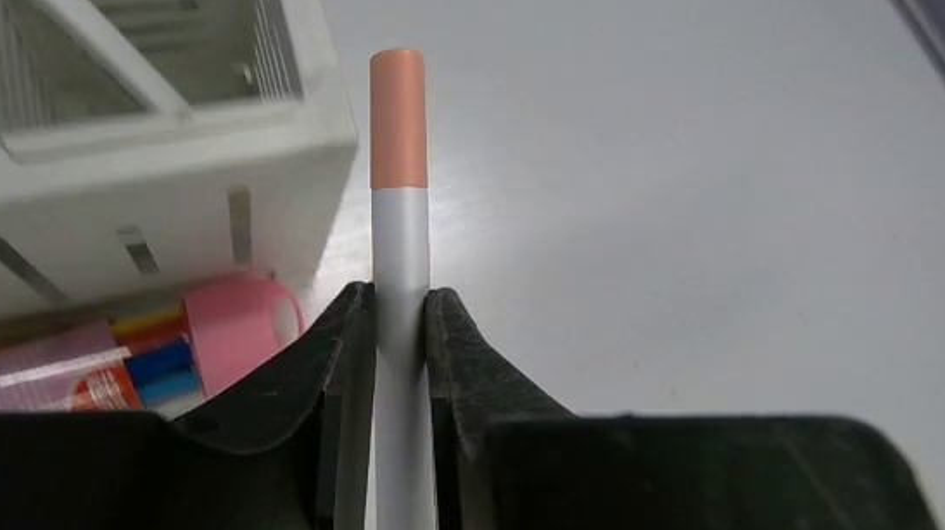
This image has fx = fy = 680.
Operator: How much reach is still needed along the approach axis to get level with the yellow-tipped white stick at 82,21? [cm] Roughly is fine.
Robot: 9 cm from the fingertips.
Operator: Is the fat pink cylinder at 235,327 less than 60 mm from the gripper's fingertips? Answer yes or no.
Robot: no
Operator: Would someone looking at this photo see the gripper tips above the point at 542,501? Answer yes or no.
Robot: Yes.
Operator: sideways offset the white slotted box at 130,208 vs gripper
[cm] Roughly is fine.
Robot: That's 7 cm to the left.
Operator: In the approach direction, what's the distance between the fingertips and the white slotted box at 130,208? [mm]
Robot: I'd say 33 mm.
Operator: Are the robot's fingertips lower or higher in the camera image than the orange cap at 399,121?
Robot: In the camera image, the robot's fingertips appear lower than the orange cap at 399,121.
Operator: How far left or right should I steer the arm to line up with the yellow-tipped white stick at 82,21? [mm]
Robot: About 94 mm to the left.
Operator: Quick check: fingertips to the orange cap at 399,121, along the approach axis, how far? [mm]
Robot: Looks like 28 mm.
